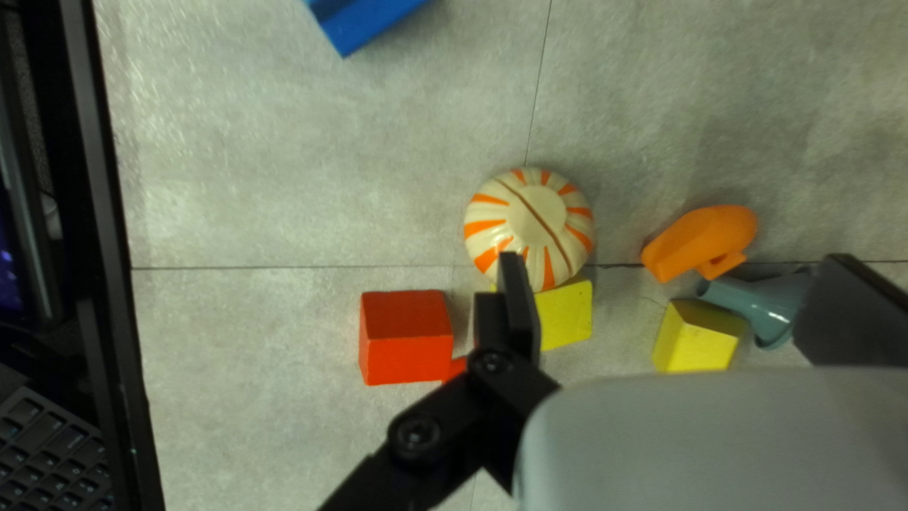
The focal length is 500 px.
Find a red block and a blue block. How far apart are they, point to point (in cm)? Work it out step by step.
Red block: at (406, 338), depth ≈ 22.1 cm
Blue block: at (364, 22), depth ≈ 17.1 cm
Gap in the image plane ≈ 11.6 cm
Depth gap = 22.1 - 17.1 = 5.0 cm
Total distance = sqrt(gap in the image plane^2 + depth gap^2) = sqrt(11.6^2 + 5.0^2) = 12.6 cm
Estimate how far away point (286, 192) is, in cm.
21.4
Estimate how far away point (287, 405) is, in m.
0.254
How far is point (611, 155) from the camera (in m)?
0.247
